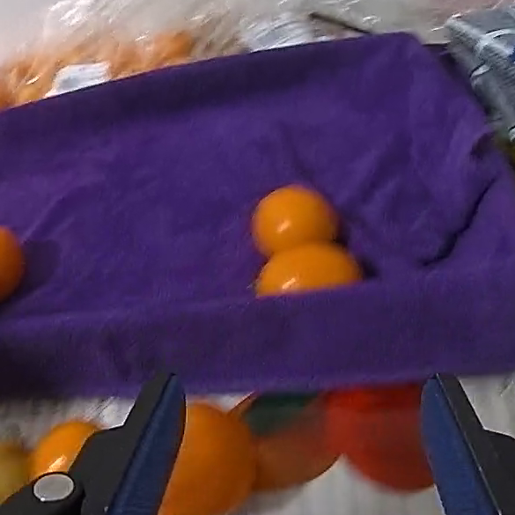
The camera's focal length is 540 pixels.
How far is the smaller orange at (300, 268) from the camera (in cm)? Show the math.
Real size ≈ 3.4 cm
Endpoints: (259, 274), (354, 261)
Size in the image = √((354 - 259)² + (274 - 261)²) = 96 px
Distance = focal length · real size / size in the image = 540 · 3.4 / 96 = 19.1 cm
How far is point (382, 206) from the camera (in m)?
0.25
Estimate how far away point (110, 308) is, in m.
0.23
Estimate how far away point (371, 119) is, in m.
0.30
